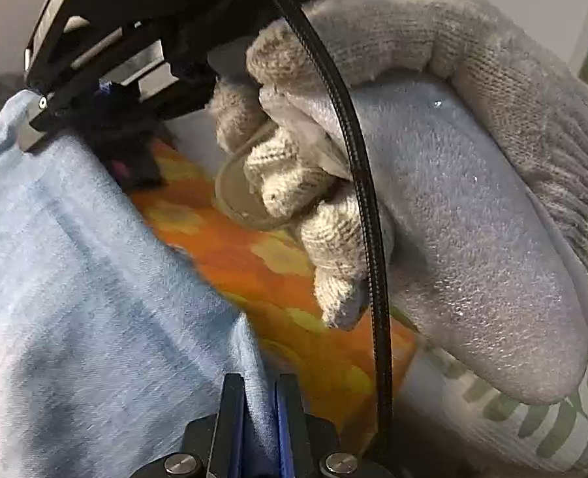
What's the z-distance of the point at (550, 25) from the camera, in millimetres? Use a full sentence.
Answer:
The distance from the camera to the point at (550, 25) is 933 mm.
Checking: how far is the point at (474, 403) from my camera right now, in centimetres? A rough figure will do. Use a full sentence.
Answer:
Measured from the camera, the point at (474, 403) is 35 cm away.
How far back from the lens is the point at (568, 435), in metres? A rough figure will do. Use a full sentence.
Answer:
Measured from the camera, the point at (568, 435) is 0.30 m away.
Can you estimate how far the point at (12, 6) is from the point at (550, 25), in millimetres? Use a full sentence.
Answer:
The vector from the point at (550, 25) to the point at (12, 6) has a length of 1353 mm.
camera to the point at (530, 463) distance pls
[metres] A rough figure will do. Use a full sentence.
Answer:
The range from the camera to the point at (530, 463) is 0.32 m.
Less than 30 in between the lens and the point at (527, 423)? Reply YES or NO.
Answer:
YES
